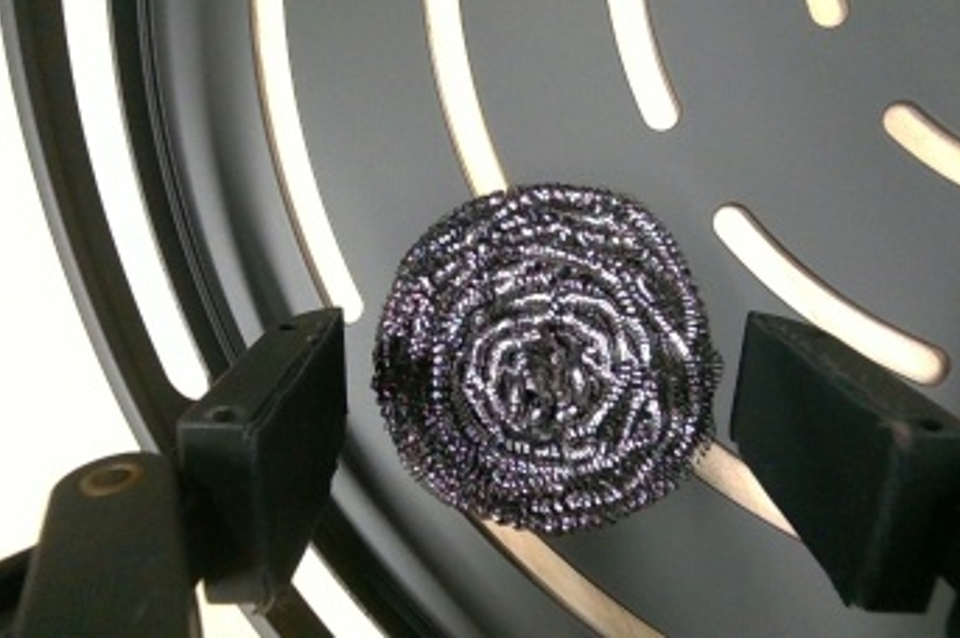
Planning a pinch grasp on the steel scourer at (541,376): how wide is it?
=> It's about 5.3 centimetres across.
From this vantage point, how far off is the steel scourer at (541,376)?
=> It's about 9.5 centimetres away.
